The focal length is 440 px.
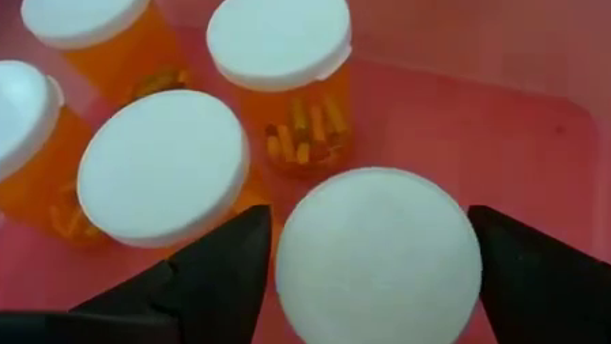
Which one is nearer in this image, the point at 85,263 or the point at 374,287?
the point at 374,287

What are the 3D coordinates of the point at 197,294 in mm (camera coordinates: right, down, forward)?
(-16, 18, 67)

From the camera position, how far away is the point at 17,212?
155 mm

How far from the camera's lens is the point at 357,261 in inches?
3.68

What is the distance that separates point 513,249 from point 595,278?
0.017m

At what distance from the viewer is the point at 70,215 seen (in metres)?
0.168

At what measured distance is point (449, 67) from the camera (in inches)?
7.72

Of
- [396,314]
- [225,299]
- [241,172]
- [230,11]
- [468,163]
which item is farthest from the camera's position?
[468,163]

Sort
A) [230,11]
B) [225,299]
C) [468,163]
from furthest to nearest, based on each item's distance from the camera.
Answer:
[468,163] > [230,11] > [225,299]

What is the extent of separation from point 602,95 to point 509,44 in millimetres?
44

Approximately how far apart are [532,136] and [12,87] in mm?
193

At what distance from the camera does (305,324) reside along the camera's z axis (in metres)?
0.092

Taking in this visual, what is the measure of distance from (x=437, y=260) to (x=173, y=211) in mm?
67

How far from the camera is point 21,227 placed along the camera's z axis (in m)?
0.198

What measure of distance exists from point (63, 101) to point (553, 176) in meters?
0.182

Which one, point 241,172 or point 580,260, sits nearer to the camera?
point 580,260

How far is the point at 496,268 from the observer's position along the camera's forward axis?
8.9 centimetres

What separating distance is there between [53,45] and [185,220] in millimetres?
92

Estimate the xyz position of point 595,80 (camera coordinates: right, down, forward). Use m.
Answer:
(0.118, -0.037, 0.169)

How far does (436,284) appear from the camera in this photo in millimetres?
89

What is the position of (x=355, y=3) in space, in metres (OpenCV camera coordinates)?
(0.022, -0.073, 0.186)

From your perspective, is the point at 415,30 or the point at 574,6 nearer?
the point at 574,6

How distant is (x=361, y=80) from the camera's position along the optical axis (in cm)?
20.6
